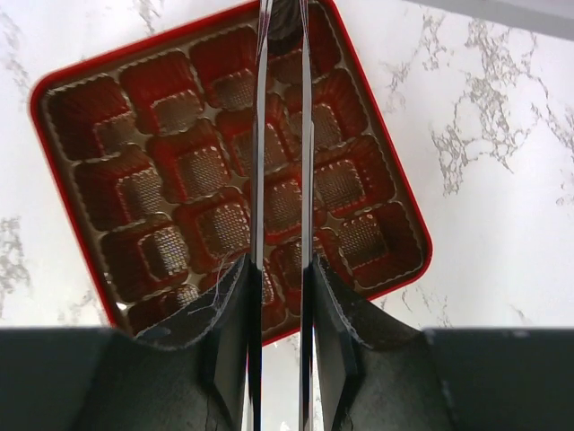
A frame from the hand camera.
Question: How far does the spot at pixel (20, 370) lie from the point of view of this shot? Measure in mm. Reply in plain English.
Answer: Estimated at 32 millimeters.

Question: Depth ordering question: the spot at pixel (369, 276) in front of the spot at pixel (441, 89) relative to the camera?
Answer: Yes.

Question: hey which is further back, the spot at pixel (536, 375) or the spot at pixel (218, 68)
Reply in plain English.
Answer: That's the spot at pixel (218, 68).

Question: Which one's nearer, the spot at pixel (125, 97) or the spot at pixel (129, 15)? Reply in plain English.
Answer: Looks like the spot at pixel (125, 97).

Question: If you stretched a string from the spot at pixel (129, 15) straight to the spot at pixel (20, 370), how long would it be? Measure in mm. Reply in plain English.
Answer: ~286 millimeters

